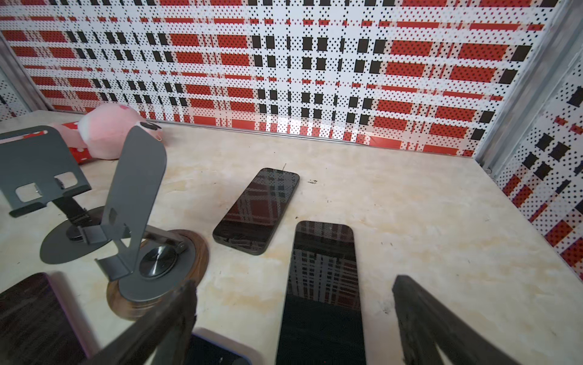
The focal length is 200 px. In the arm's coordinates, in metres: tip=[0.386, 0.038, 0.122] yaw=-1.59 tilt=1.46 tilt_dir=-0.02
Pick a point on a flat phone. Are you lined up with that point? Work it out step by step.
Flat phone: at (322, 269)
Where the gripper would land, going straight down: below the image
Gap right in the image: about 0.033 m
Gap up in the image: about 0.078 m
Image right, in the arm's axes = (cos(yaw), sin(yaw)) = (cos(-1.59), sin(-1.59)) = (-0.019, -1.000)
Image up, in the arm's axes = (-sin(yaw), cos(yaw)) = (1.000, -0.019)
Move = gap right * image right + gap up * image up = 0.033 * (-0.019, -1.000) + 0.078 * (1.000, -0.019) = (0.077, -0.034) m
Goal = tip + move = (0.386, 0.038) + (0.077, -0.034) = (0.463, 0.004) m
Length of the move = sqrt(0.077^2 + (-0.034)^2) = 0.084 m
Lined up (within 0.02 m)? 0.084 >= 0.02, so no
